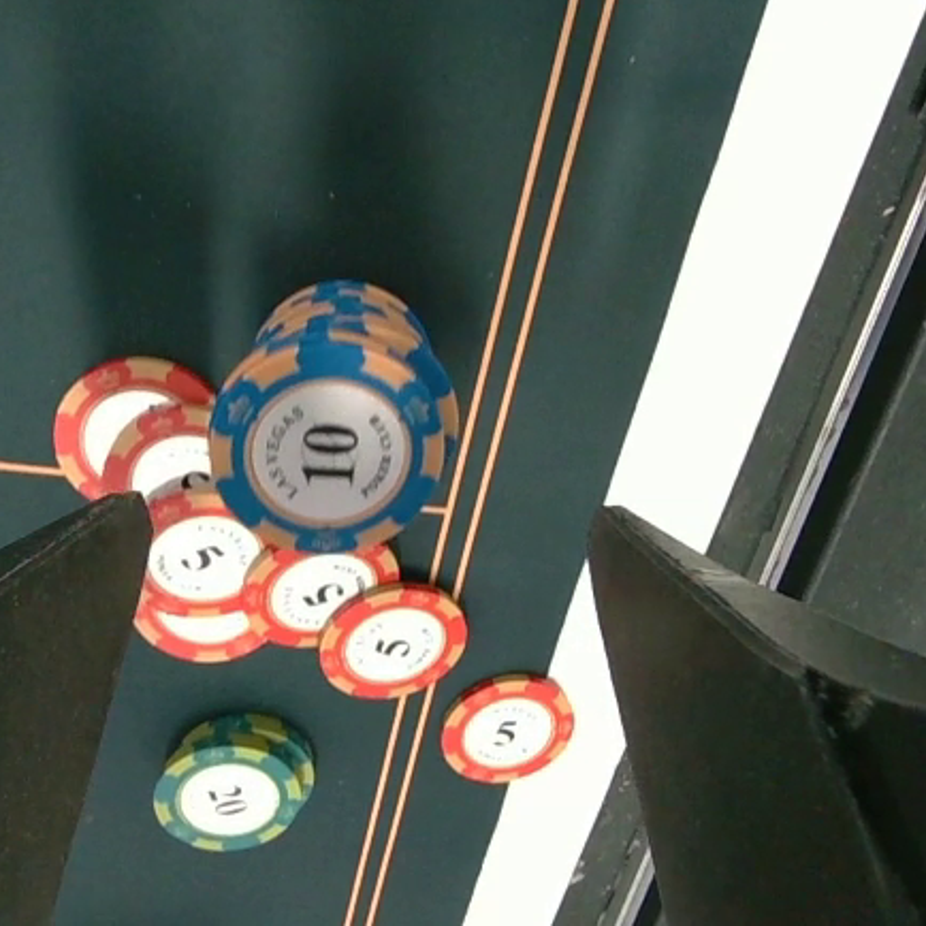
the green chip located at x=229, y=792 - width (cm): 4.0
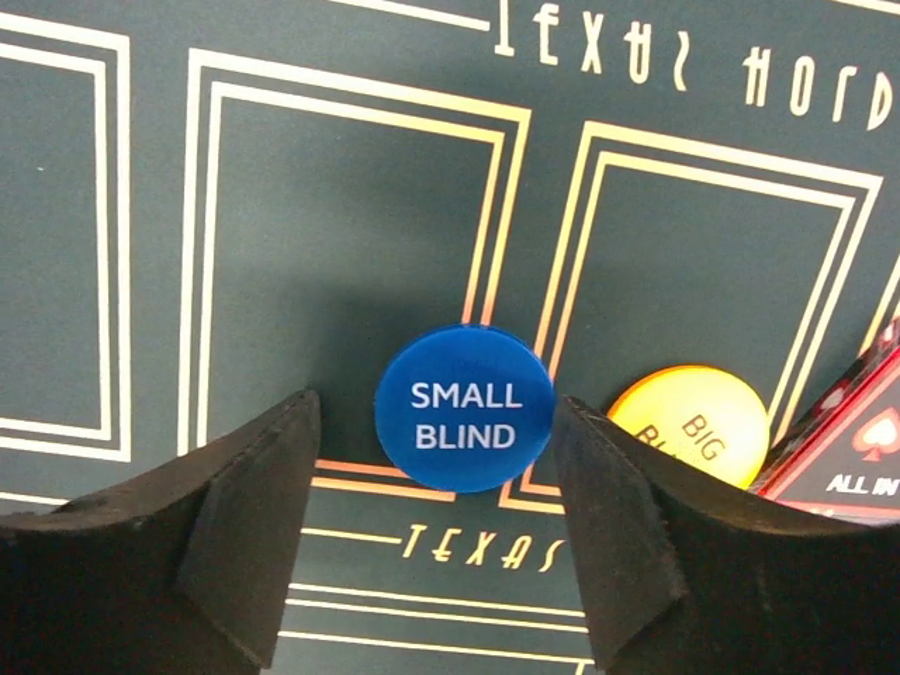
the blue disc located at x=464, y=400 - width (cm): 4.6
